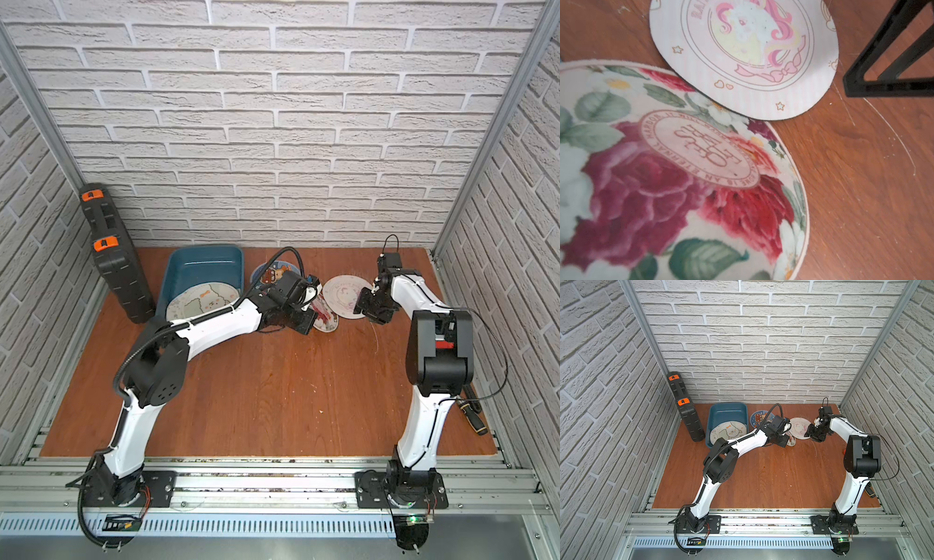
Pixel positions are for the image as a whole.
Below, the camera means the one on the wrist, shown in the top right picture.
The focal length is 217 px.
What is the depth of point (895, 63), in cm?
14.7
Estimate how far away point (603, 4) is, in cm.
17.9
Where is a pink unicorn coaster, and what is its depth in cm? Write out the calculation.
Location: (746, 41)
Edges: (655, 44), (838, 44)
Span in the image = 838 - 655 = 183 px
Actual span ≈ 17.7 cm
Depth = focal length × actual span / span in the image = 217 × 17.7 / 183 = 21.0 cm
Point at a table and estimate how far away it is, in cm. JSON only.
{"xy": [931, 237], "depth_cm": 21.5}
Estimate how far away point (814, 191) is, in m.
0.193
